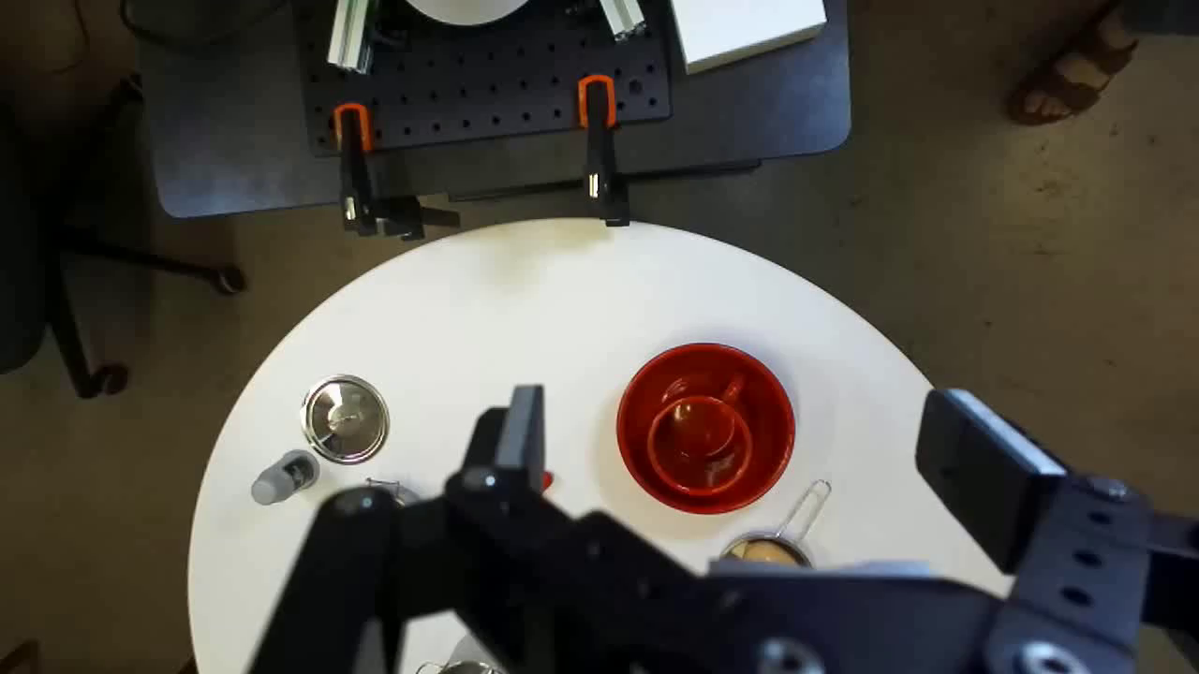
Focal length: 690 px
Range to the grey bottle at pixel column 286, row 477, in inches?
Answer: 28.2 inches from the camera.
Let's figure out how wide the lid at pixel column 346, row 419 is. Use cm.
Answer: Just about 9.6 centimetres.
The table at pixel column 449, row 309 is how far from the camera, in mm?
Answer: 714 millimetres.
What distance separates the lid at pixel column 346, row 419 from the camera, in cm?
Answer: Looks like 74.8 centimetres.
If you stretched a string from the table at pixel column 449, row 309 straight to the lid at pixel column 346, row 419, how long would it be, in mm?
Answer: Roughly 172 millimetres in a straight line.
